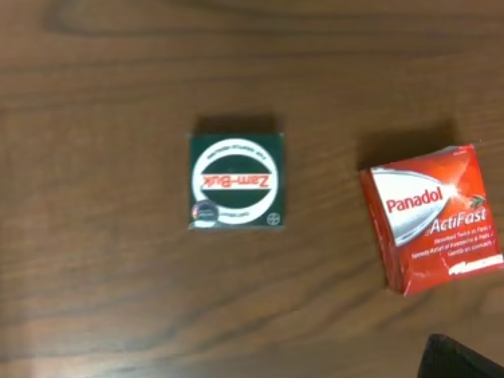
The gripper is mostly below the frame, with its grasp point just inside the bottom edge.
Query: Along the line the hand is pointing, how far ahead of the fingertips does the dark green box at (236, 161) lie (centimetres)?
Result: 20.0
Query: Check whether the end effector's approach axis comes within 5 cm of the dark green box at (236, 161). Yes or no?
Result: Yes.
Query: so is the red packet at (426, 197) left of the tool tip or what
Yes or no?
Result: No.
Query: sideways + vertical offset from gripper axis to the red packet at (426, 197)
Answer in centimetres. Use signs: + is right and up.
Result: (14.3, -3.9)
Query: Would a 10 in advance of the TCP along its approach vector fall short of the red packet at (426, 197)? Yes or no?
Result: No.
